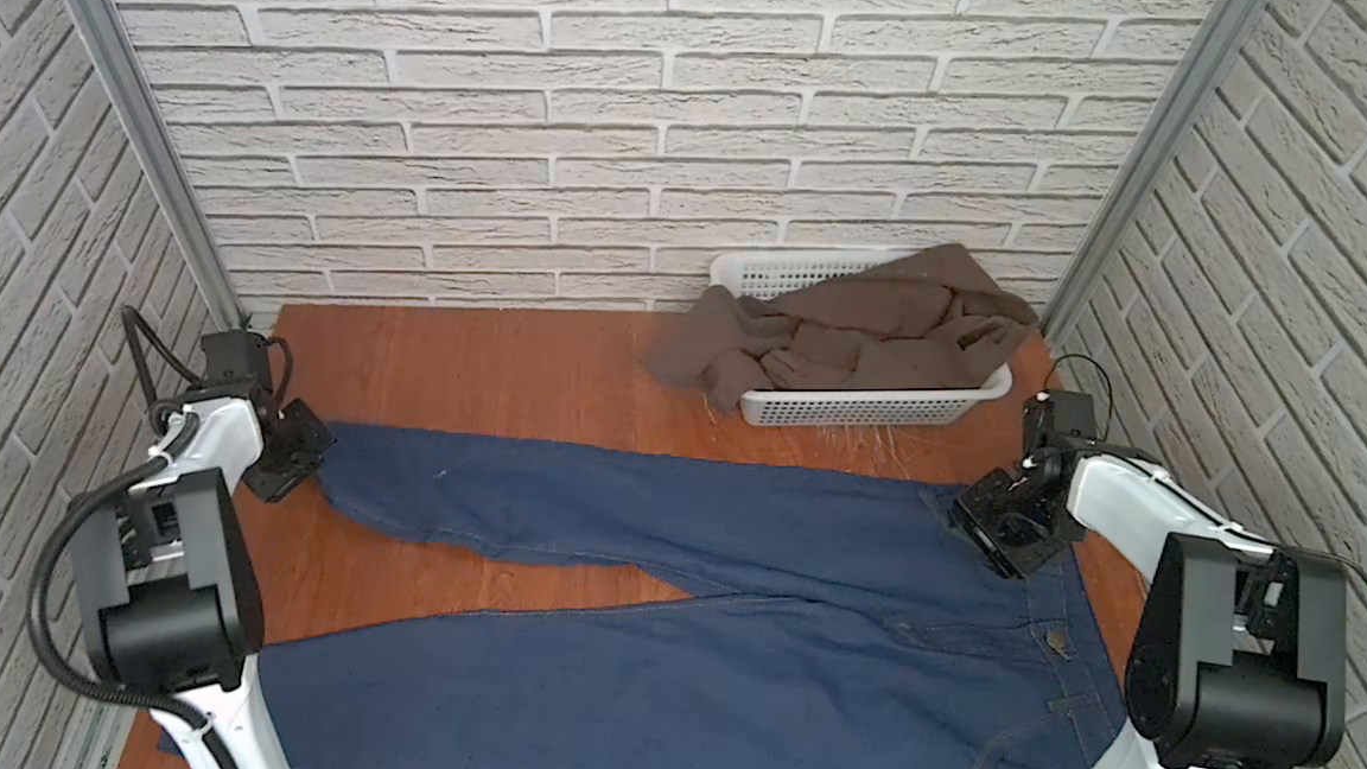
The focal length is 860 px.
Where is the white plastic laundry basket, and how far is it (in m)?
(752, 278), 1.209 m
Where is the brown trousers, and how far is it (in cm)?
(808, 335), 117.8 cm
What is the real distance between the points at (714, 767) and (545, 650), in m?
0.216
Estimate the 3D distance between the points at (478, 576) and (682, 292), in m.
0.513
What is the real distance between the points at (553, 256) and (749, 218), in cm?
27.4
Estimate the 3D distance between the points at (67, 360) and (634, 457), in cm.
64.2
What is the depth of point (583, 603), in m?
0.961
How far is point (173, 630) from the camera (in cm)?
53.3
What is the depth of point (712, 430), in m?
1.129
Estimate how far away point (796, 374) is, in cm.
108.6
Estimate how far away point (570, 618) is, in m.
0.946
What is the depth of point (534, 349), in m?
1.233
